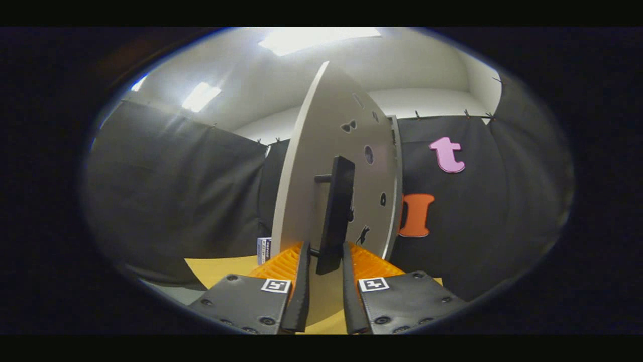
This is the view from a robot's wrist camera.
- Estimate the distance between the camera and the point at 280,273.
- It's 85 mm away.
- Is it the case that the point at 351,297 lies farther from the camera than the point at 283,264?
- No
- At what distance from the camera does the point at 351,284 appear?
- I'd estimate 73 mm.
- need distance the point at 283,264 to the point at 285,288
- Best guess: 33 mm.
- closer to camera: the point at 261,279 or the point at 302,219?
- It's the point at 261,279.
